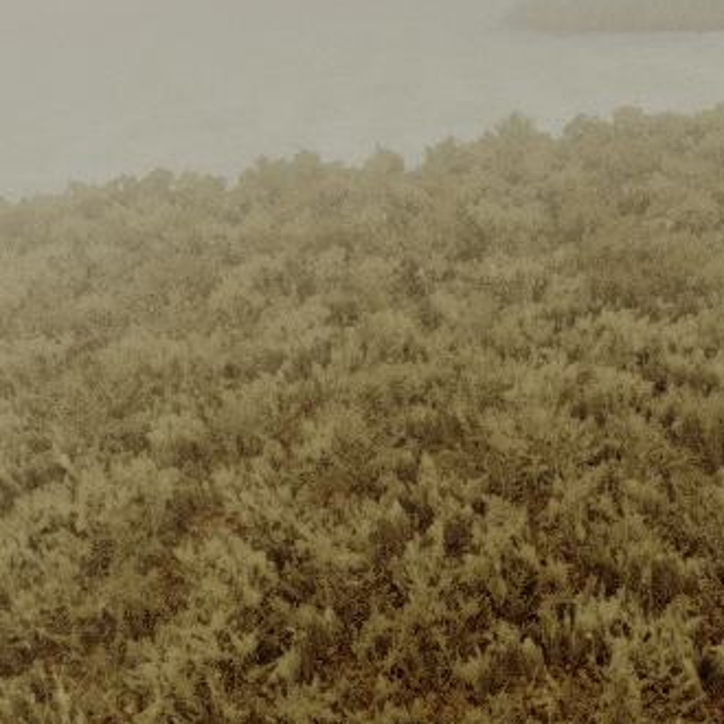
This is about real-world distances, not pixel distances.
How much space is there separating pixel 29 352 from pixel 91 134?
52.8 feet

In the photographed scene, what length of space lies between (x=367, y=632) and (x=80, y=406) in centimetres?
326

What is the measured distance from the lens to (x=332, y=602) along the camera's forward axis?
13.4 ft

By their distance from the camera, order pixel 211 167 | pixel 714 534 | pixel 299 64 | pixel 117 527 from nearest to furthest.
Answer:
pixel 714 534 → pixel 117 527 → pixel 211 167 → pixel 299 64

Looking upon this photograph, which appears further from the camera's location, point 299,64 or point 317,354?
point 299,64

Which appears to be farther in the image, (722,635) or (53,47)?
(53,47)

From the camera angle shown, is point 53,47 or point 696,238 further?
point 53,47

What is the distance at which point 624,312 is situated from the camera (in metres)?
5.66

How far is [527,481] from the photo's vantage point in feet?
16.6

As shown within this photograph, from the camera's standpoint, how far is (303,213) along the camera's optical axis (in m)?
9.82

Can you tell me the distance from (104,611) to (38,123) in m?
22.4

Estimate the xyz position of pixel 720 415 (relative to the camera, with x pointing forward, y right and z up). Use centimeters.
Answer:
(447, 238, -35)

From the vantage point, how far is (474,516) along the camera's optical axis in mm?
4600

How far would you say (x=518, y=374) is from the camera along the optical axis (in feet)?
17.6

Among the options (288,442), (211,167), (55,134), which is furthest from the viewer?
(55,134)

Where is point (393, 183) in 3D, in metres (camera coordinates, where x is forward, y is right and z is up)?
(9.90, 0.49, 2.58)

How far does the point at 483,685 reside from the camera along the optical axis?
3.69 metres

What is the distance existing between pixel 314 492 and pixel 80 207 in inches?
330

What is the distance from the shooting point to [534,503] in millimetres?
4857

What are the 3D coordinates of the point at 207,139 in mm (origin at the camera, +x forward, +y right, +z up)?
(18417, -3949, 5848)

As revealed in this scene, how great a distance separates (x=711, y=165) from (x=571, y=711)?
755 cm
